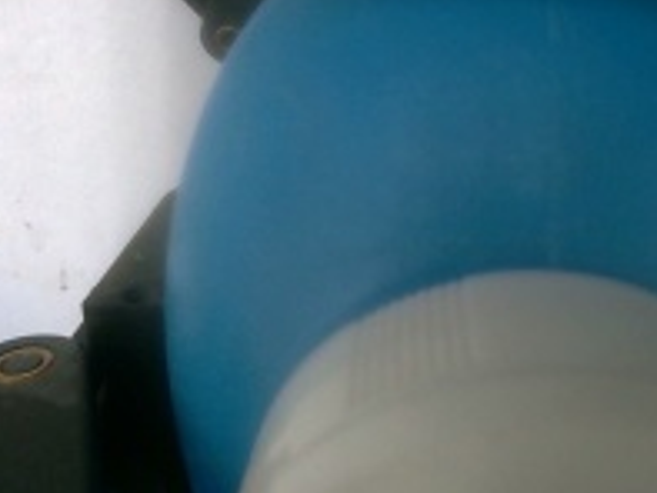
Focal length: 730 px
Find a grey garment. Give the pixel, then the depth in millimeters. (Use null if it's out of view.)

null

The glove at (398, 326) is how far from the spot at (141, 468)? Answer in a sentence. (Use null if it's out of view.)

null

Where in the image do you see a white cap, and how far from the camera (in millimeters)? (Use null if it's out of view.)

(558, 468), 51 mm

